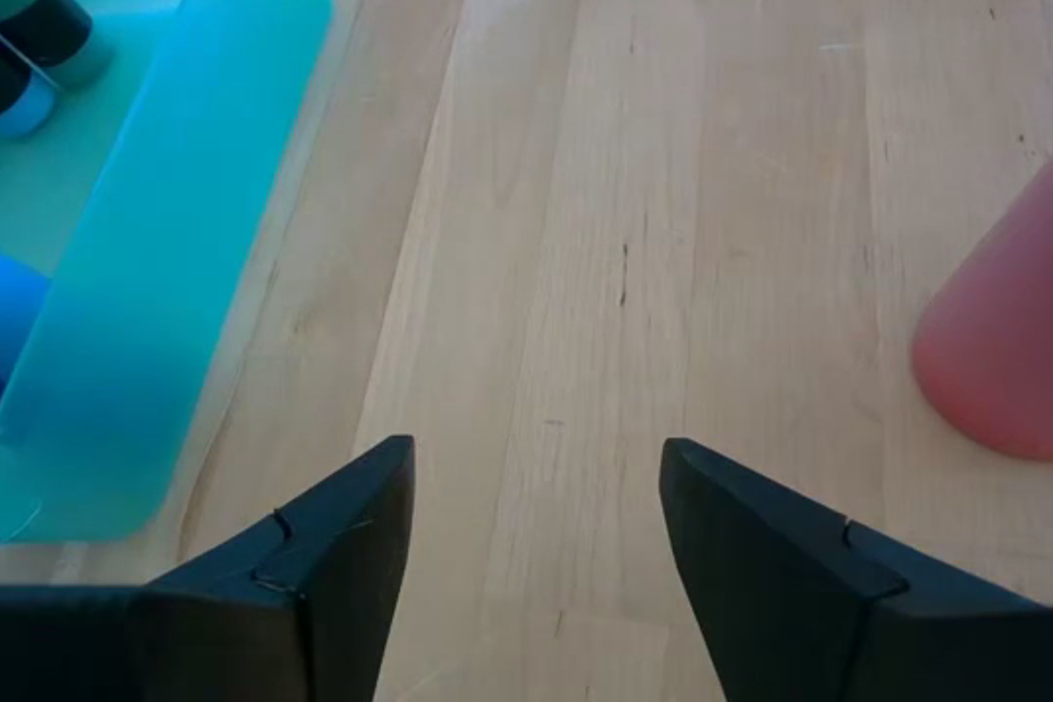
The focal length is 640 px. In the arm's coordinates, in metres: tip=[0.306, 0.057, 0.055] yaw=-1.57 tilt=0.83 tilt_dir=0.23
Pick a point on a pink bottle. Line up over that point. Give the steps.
Pink bottle: pixel (1024, 328)
Going straight down, the gripper lands at: (578, 531)
Error right in the image ≈ 0.091 m
Error up in the image ≈ 0.026 m
Image right, in the arm's axes = (cos(yaw), sin(yaw)) = (cos(-1.57), sin(-1.57)) = (0.001, -1.000)
Image up, in the arm's axes = (-sin(yaw), cos(yaw)) = (1.000, 0.001)
Move = error right × image right + error up × image up = 0.091 × (0.001, -1.000) + 0.026 × (1.000, 0.001) = (0.026, -0.091) m
Target = tip + move = (0.306, 0.057) + (0.026, -0.091) = (0.332, -0.034) m
Length of the move = √(0.026² + (-0.091)²) = 0.095 m
Lined up before moving (within 0.02 m)? 0.095 ≥ 0.02, so no
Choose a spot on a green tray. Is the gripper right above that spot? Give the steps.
Green tray: pixel (139, 288)
Going straight down, the gripper lands at: (578, 531)
Error right in the image ≈ -0.113 m
Error up in the image ≈ 0.064 m
Image right, in the arm's axes = (cos(yaw), sin(yaw)) = (cos(-1.57), sin(-1.57)) = (0.001, -1.000)
Image up, in the arm's axes = (-sin(yaw), cos(yaw)) = (1.000, 0.001)
Move = error right × image right + error up × image up = -0.113 × (0.001, -1.000) + 0.064 × (1.000, 0.001) = (0.064, 0.113) m
Target = tip + move = (0.306, 0.057) + (0.064, 0.113) = (0.370, 0.170) m
Length of the move = √(0.064² + 0.113²) = 0.130 m
Lined up (within 0.02 m)? 0.130 ≥ 0.02, so no
